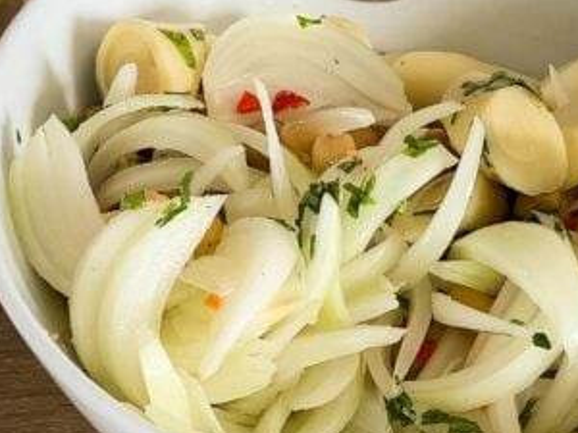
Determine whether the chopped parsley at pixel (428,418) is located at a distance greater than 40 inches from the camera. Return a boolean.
False
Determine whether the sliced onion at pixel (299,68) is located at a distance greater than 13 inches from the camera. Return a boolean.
True
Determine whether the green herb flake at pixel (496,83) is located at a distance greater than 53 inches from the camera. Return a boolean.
False
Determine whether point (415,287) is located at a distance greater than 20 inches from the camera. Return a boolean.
True
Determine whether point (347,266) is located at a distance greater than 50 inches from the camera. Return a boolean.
False
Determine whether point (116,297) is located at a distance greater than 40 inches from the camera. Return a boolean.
False
